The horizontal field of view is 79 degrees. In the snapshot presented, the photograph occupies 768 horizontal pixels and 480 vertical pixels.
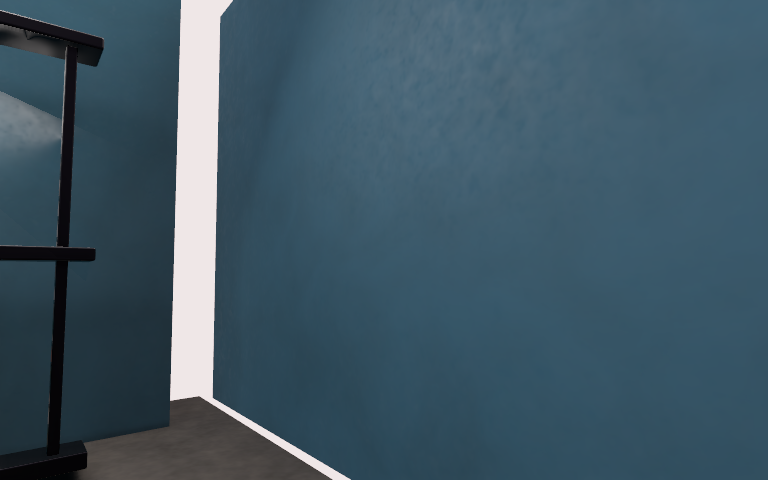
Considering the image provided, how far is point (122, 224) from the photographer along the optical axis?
2.236 metres

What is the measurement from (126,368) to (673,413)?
2.236 meters

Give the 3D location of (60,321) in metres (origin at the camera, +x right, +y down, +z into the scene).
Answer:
(-1.177, 0.296, 1.683)

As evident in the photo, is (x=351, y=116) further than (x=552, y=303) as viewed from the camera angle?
Yes

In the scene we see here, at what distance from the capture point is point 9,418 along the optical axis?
1927mm

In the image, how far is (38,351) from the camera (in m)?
2.002

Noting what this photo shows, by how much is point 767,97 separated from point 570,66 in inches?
15.49

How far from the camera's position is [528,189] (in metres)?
1.142

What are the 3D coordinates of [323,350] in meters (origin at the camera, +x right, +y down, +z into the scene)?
(-0.243, 0.444, 1.860)

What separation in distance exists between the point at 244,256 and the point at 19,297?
0.986 m

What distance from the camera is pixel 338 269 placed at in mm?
1799

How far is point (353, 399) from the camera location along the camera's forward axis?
5.524 feet

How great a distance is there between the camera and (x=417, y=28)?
149.5cm

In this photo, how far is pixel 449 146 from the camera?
1360 millimetres

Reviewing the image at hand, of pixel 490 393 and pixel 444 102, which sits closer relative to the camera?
pixel 490 393

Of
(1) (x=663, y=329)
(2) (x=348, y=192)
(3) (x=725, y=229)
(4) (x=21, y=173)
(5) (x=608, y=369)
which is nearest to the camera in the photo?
(3) (x=725, y=229)

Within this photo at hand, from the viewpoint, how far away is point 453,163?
52.93 inches

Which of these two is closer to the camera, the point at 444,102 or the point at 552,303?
the point at 552,303

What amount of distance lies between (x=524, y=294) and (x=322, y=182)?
1057 millimetres

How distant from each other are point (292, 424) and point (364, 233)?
38.13 inches

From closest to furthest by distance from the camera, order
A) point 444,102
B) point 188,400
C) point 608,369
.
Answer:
point 608,369 → point 444,102 → point 188,400

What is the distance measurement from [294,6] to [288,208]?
0.963m

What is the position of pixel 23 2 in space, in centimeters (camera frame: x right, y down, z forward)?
(-160.1, -105.5, 205.5)
